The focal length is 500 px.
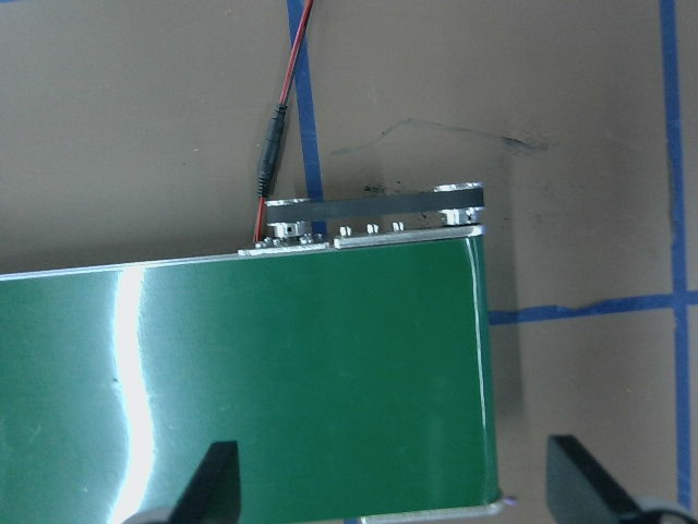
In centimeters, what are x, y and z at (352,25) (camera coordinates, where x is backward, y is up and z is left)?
(-32.4, 15.1, 0.0)

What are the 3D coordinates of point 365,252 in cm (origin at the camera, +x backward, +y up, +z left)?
(-27.1, 0.5, -0.7)

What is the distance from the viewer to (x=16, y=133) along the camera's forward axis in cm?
32.7

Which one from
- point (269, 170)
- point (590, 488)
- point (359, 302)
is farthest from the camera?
point (269, 170)

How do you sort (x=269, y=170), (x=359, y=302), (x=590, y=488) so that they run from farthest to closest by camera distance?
(x=269, y=170) → (x=359, y=302) → (x=590, y=488)

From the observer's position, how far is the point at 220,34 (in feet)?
1.059

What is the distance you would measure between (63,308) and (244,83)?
174 millimetres

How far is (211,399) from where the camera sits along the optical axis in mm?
281

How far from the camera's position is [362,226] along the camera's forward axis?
12.02 inches

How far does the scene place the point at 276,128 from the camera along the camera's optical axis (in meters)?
0.322

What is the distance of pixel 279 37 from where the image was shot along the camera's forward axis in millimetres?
324

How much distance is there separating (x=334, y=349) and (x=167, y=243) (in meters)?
0.141

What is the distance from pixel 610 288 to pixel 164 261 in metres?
0.288

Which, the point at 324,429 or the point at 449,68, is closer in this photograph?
the point at 324,429

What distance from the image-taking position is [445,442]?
282 mm

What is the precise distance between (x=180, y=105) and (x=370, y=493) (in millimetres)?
266

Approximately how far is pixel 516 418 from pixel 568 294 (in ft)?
0.308

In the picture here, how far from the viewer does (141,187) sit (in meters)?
0.332

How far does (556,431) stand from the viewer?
1.161 feet

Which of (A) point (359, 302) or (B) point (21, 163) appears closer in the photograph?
(A) point (359, 302)

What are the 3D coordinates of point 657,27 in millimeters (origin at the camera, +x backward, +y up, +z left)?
(-326, 152, -198)

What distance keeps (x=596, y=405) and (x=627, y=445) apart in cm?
3.9

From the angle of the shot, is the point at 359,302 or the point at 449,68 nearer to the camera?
the point at 359,302
